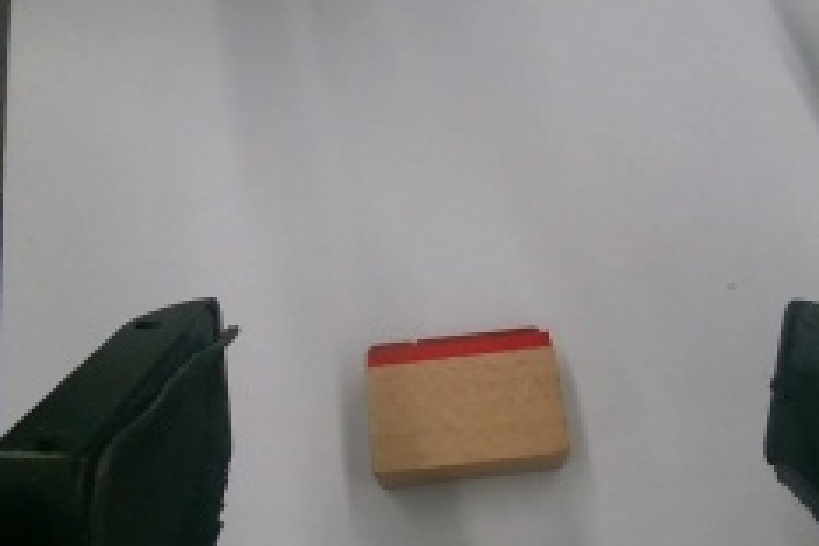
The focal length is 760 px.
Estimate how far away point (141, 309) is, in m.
0.17
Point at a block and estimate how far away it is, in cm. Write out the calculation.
Pixel: (467, 407)
Opposite edges: (370, 417), (564, 394)
Apparent span = sqrt((564 - 370)^2 + (417 - 394)^2) = 195 px
True span ≈ 3.5 cm
Depth = focal length * true span / apparent span = 760 * 3.5 / 195 = 13.6 cm
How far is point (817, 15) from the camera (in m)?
0.19
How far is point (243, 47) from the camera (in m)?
0.19
